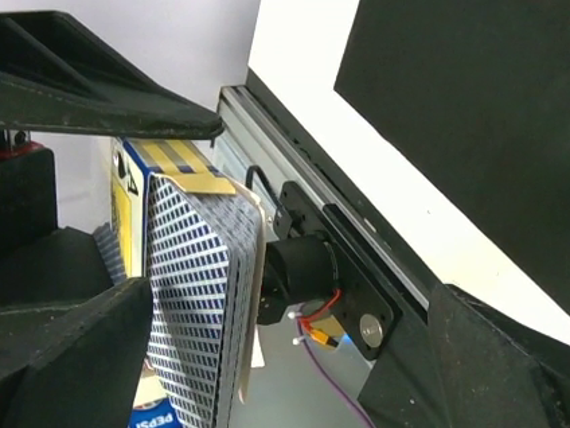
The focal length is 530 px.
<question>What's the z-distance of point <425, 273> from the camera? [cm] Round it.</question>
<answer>41 cm.</answer>
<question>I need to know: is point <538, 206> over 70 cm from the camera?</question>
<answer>No.</answer>
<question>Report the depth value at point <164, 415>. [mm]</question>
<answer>808 mm.</answer>
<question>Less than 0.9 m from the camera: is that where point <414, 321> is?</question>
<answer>Yes.</answer>
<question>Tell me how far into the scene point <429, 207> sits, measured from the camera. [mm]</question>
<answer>400 mm.</answer>
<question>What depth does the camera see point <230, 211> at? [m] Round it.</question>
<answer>0.13 m.</answer>
